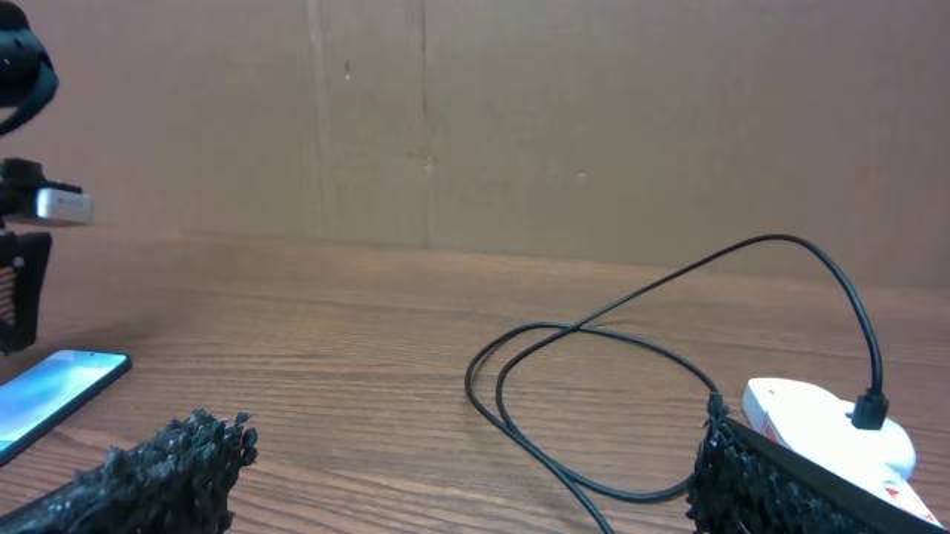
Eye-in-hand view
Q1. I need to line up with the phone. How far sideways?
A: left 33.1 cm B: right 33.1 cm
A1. A: left 33.1 cm

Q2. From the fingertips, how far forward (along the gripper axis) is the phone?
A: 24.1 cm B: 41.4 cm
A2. A: 24.1 cm

